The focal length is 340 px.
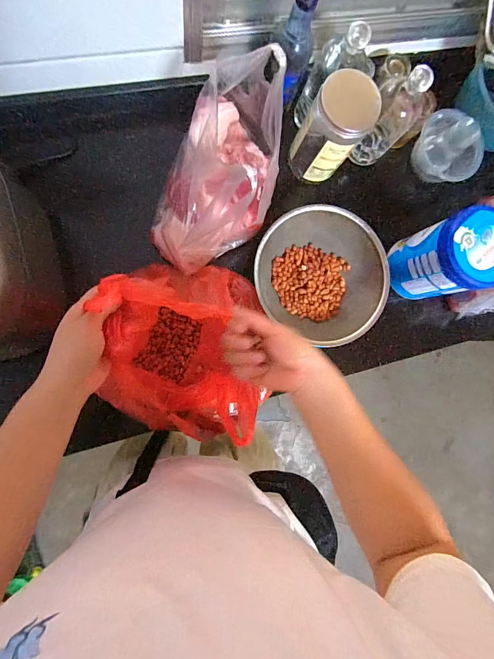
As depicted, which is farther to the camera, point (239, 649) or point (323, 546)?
point (323, 546)

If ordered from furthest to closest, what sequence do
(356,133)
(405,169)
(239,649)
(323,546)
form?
(405,169)
(356,133)
(323,546)
(239,649)

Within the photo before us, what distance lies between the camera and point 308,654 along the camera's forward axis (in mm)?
200

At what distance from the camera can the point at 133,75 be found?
1.918 feet

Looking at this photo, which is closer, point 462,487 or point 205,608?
point 205,608

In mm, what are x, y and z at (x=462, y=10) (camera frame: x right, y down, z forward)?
(385, -568, 598)

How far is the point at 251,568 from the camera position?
26.1 cm

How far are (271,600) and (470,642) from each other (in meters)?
0.132

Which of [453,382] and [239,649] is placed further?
[453,382]

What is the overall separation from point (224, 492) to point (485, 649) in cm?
27.4

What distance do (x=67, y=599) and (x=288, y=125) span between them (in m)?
0.768

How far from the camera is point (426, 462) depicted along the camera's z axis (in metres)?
1.549

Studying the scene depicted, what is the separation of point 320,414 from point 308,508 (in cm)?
18.8

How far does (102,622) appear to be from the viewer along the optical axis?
0.217m

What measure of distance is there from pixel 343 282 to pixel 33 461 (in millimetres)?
554

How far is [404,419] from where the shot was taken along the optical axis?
153.4 centimetres

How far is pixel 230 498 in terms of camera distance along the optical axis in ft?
1.329

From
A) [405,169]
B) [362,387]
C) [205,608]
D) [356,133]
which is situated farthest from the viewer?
[362,387]

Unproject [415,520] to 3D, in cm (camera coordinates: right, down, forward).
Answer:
(17.2, 19.4, 34.2)

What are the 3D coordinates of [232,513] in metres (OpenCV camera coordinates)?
(-0.015, 0.196, 0.358)

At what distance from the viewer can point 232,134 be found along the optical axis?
22.89 inches

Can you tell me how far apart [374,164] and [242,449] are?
639 millimetres

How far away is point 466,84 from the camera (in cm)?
65.0
